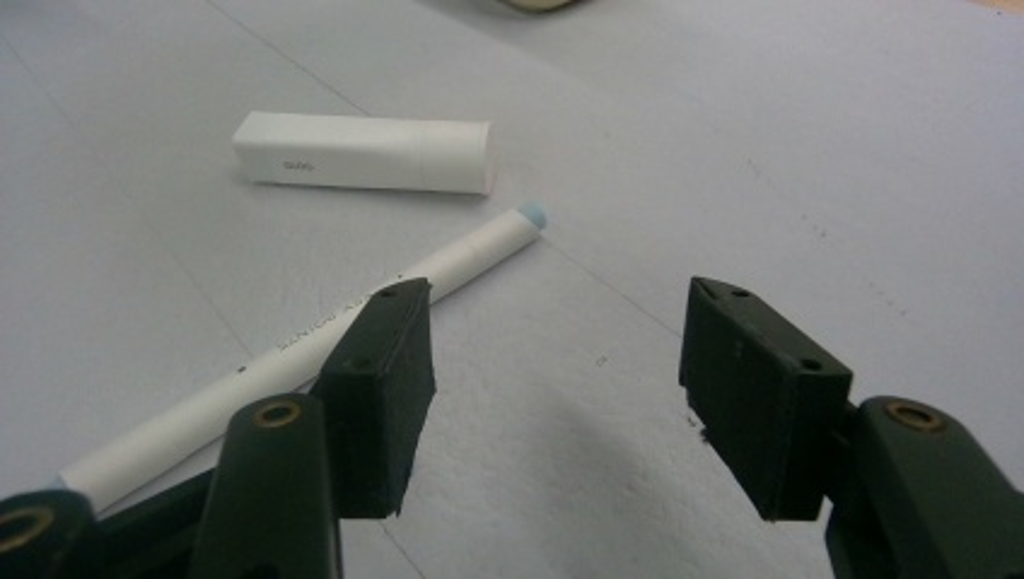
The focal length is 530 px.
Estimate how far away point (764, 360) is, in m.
0.074
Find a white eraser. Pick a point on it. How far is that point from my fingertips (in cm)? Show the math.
Where the fingertips would meet: pixel (552, 319), depth ≈ 11.2 cm
White eraser: pixel (300, 150), depth ≈ 17.6 cm
Forward = object depth - fingertip depth = 17.6 - 11.2 = 6.4 cm
Right of the fingertips ≈ -7.9 cm
Down from the fingertips ≈ -5.3 cm
Straight-line distance = √(forward² + right² + down²) = √(6.4² + (-7.9)² + (-5.3)²) = 11.5 cm
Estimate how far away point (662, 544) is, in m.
0.119
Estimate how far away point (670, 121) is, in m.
0.219
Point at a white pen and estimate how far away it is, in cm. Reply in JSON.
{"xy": [187, 428], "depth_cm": 12.8}
